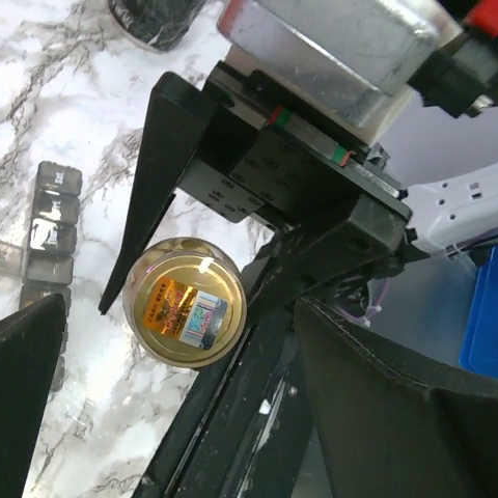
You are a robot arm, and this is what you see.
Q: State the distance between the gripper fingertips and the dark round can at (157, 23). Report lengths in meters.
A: 0.430
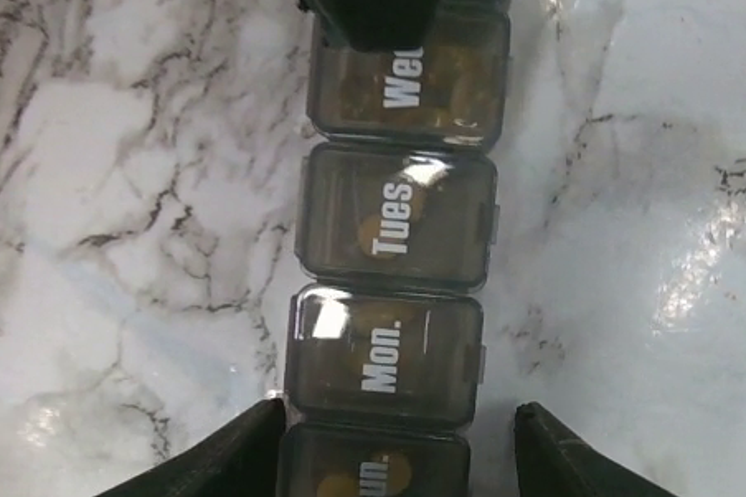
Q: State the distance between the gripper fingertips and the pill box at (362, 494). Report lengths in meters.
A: 0.021
